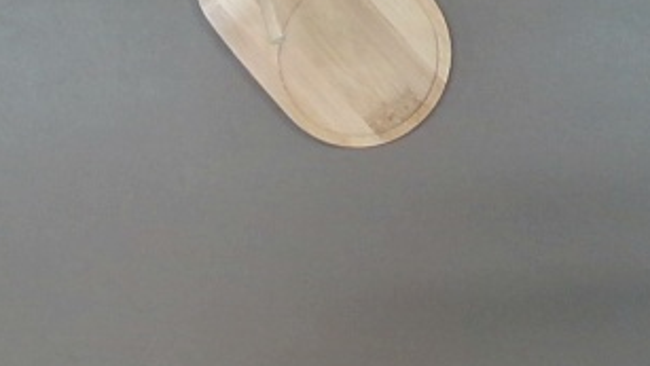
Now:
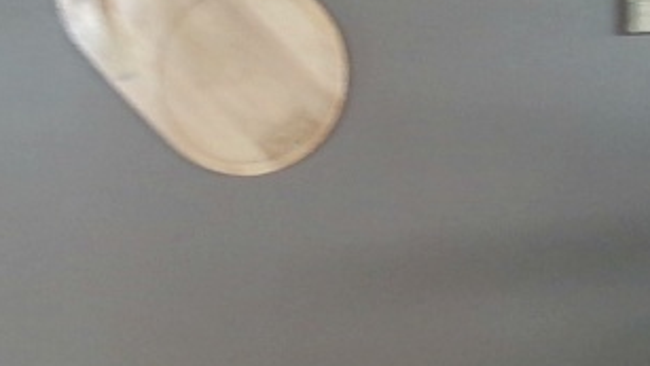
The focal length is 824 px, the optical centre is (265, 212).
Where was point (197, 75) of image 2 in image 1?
[315, 53]
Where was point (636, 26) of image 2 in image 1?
out of view
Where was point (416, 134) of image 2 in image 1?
[510, 117]
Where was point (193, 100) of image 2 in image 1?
[310, 76]
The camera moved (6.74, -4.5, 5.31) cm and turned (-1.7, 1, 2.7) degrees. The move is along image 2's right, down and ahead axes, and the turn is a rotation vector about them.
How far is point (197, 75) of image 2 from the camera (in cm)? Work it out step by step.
Same point in image 1: (315, 53)
Lens distortion: small
With the camera's turn undone = (315, 53) rotated by (1.7, -1, -2.7) degrees = (293, 26)
Parallax in x = 293 - 197 = 96 px
Pixels from centre = 293 - 265 = 28 px
Depth = (focal length * move right - pixels from centre * move ahead) / parallax = (824 * 6.74 - 28 * 5.31) / 96 = (5553.76 - 148.68) / 96 = 5405.08 / 96 = 56.3 cm
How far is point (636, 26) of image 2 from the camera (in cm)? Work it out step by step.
Same point in image 1: out of view, so can't triangulate
Depth ~ 54.7 cm
